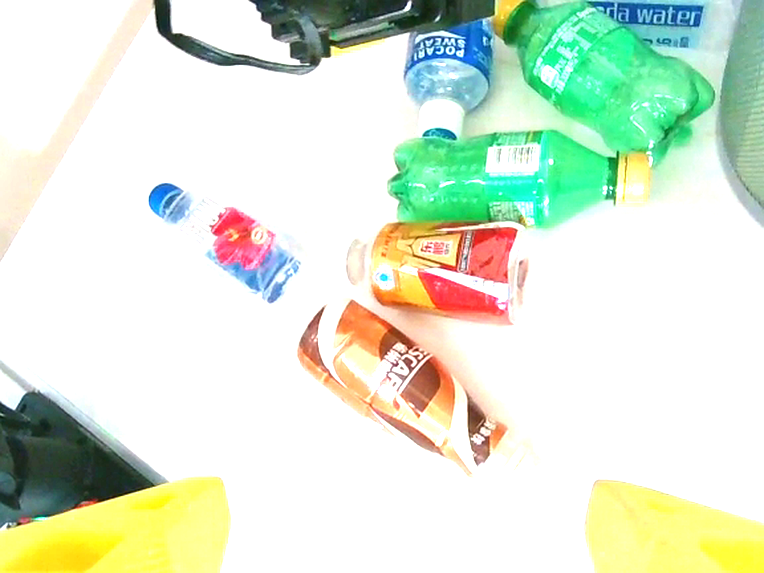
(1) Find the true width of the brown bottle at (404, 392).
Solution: It's about 5.0 centimeters across.
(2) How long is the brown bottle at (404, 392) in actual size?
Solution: Maybe 16.3 centimeters.
